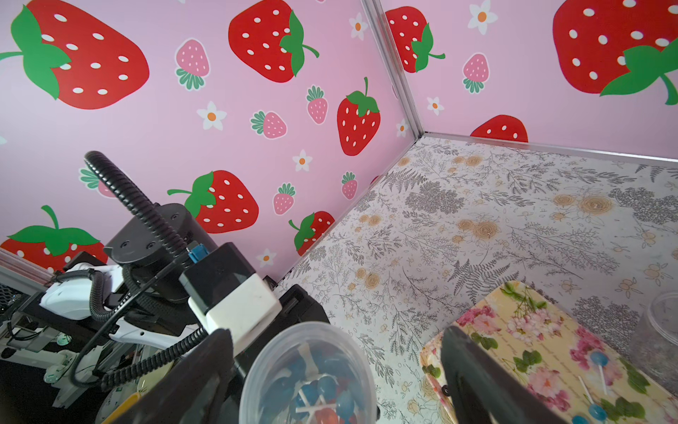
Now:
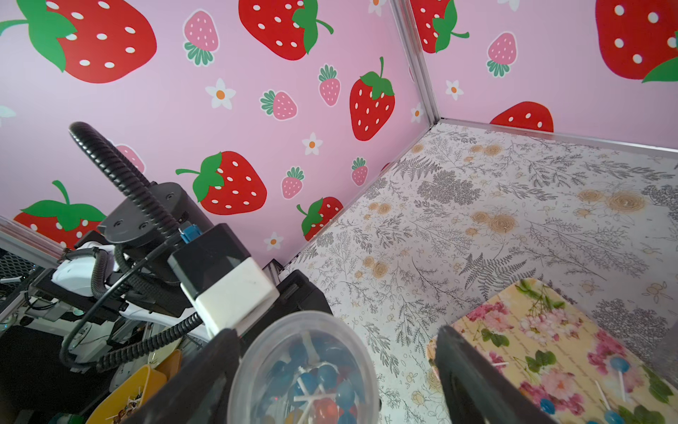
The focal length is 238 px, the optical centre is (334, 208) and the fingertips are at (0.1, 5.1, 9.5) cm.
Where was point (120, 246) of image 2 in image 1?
[129, 266]
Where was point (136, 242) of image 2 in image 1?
[144, 261]
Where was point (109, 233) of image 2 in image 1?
[117, 254]
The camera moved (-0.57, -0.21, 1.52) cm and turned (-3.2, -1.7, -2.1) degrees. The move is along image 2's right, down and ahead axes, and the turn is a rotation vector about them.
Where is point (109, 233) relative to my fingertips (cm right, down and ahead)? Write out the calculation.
Match in image 1: (117, 254)
Lens distortion: small, but non-square pixels can throw off triangulation
Depth by eye ≈ 20.8 cm
Right of the camera ≈ -19.8 cm
Down from the camera ≈ 2.1 cm
From the fingertips = (right, down, depth) − fingertips = (-19.8, 2.1, 20.8) − (0.1, 5.1, 9.5) = (-19.9, -3.0, 11.3) cm
Between the fingers? no
